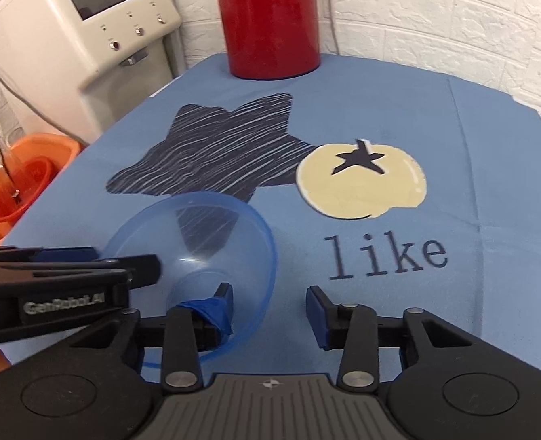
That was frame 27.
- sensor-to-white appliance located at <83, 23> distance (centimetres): 30
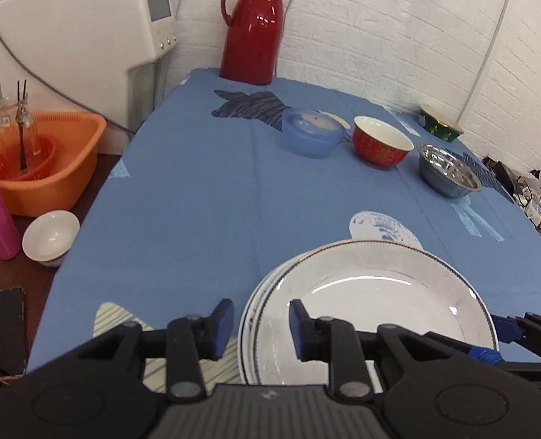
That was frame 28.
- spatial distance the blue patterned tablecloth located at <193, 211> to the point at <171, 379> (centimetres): 24
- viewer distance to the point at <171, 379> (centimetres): 6
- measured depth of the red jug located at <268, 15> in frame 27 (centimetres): 32
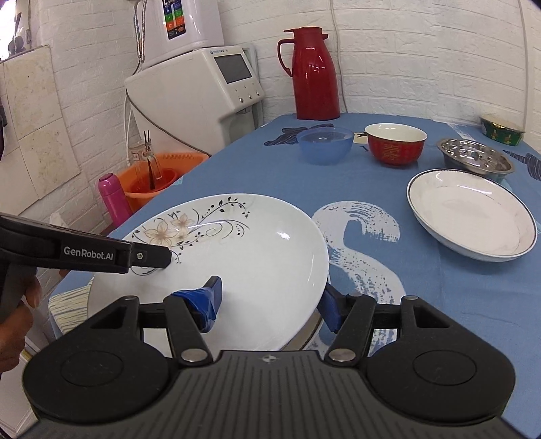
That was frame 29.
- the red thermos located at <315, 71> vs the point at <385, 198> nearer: point at <385, 198>
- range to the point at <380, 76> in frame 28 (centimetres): 76
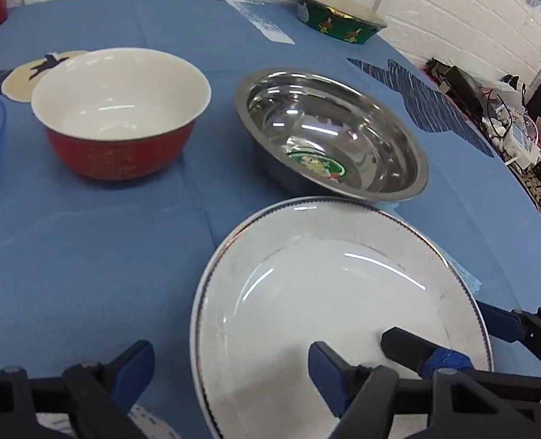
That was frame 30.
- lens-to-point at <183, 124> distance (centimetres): 18
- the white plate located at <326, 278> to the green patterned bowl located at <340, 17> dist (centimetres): 45
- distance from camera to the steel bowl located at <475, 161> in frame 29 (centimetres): 32
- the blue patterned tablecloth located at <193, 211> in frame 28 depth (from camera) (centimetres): 29
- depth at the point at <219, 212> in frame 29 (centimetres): 21
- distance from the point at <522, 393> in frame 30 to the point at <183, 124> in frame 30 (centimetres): 21
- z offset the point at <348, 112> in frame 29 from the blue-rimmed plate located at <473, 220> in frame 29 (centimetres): 53
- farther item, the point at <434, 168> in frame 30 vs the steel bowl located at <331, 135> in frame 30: point at <434, 168> in frame 30
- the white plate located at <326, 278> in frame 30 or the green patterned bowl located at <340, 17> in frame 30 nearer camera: white plate
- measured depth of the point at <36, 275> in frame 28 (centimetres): 34
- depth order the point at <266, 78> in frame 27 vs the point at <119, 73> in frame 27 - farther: point at <119, 73> in frame 27
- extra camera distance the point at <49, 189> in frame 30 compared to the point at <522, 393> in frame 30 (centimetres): 8
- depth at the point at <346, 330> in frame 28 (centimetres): 9
